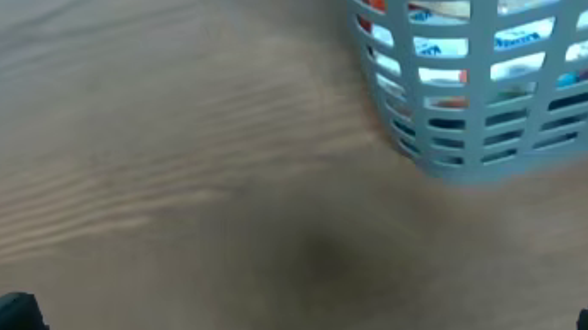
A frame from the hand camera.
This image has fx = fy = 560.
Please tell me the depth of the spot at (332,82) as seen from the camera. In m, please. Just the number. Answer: 0.438
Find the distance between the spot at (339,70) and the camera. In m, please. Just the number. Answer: 0.443
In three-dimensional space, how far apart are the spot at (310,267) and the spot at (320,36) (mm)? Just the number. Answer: 203
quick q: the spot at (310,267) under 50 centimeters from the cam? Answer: yes
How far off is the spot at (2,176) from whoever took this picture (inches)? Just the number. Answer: 18.2
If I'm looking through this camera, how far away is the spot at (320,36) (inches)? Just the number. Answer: 18.4
